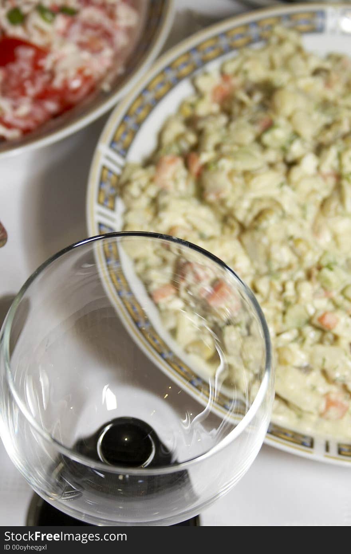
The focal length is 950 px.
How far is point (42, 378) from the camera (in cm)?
33.3
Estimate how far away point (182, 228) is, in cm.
40.9
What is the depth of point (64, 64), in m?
0.452
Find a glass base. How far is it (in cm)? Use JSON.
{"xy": [62, 520], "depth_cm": 36.1}
